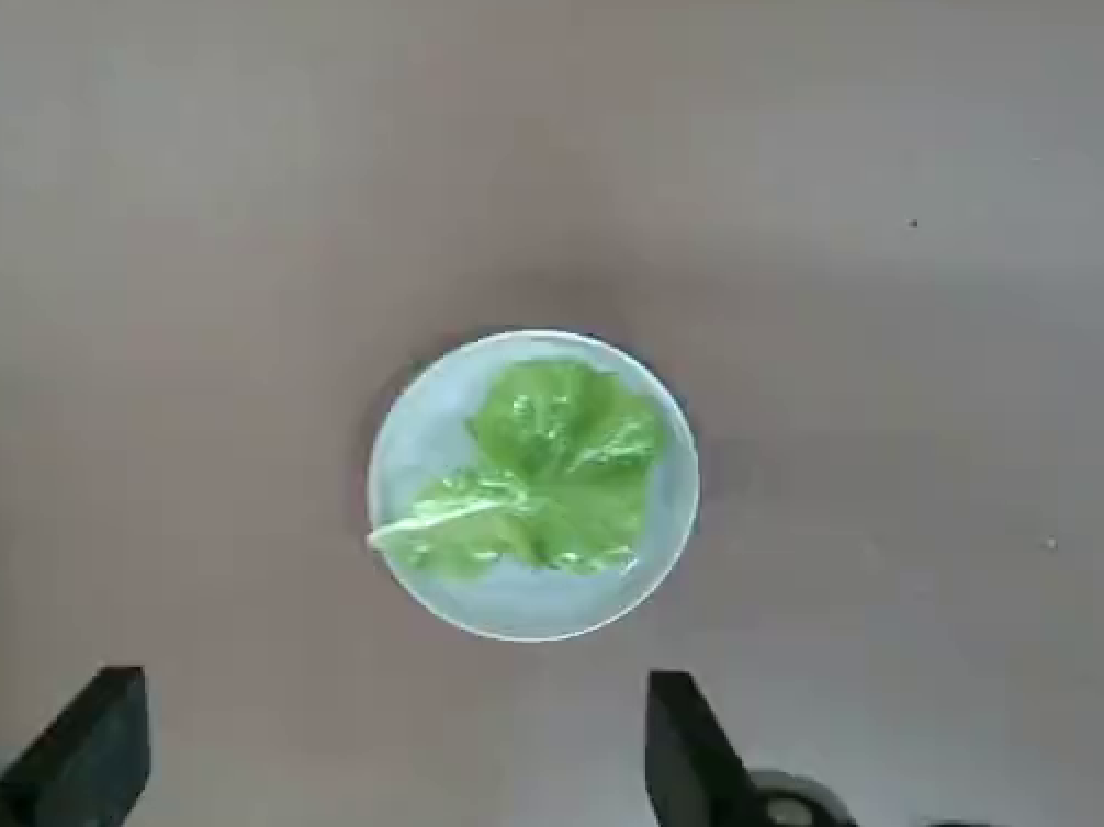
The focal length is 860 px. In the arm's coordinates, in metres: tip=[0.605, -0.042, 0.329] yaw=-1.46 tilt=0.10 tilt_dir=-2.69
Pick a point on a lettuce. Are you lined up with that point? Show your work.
Lettuce: at (543, 468)
Going straight down, the gripper lands at: (422, 372)
Error right in the image ≈ 0.067 m
Error up in the image ≈ -0.056 m
Image right, in the arm's axes = (cos(yaw), sin(yaw)) = (cos(-1.46), sin(-1.46)) = (0.111, -0.994)
Image up, in the arm's axes = (-sin(yaw), cos(yaw)) = (0.994, 0.111)
Move = error right × image right + error up × image up = 0.067 × (0.111, -0.994) + (-0.056) × (0.994, 0.111) = (-0.048, -0.073) m
New position = tip + move = (0.605, -0.042) + (-0.048, -0.073) = (0.557, -0.115) m
Distance to move = √((-0.048)² + (-0.073)²) = 0.087 m
Lined up (within 0.02 m)? 0.087 ≥ 0.02, so no
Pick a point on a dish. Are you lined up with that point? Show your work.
Dish: at (532, 621)
Going straight down, the gripper lands at: (422, 372)
Error right in the image ≈ 0.063 m
Error up in the image ≈ -0.150 m
Image right, in the arm's axes = (cos(yaw), sin(yaw)) = (cos(-1.46), sin(-1.46)) = (0.111, -0.994)
Image up, in the arm's axes = (-sin(yaw), cos(yaw)) = (0.994, 0.111)
Move = error right × image right + error up × image up = 0.063 × (0.111, -0.994) + (-0.150) × (0.994, 0.111) = (-0.142, -0.079) m
New position = tip + move = (0.605, -0.042) + (-0.142, -0.079) = (0.463, -0.121) m
Distance to move = √((-0.142)² + (-0.079)²) = 0.162 m
Lined up (within 0.02 m)? 0.162 ≥ 0.02, so no
